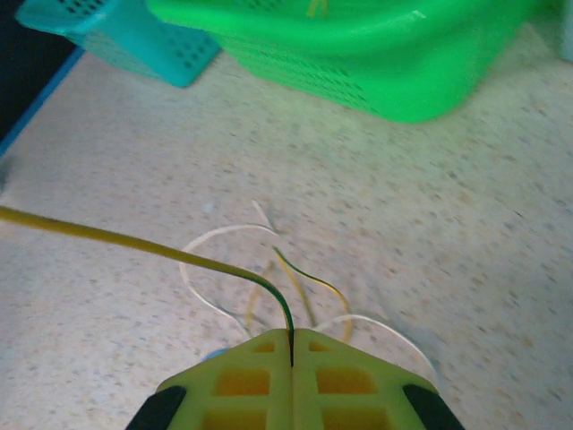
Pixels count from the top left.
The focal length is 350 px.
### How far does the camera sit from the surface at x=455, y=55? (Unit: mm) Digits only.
155

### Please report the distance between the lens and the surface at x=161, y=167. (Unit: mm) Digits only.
315

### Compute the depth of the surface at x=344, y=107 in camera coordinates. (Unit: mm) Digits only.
249

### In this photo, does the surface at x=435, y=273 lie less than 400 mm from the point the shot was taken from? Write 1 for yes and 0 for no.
1

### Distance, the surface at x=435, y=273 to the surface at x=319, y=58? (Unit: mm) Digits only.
124

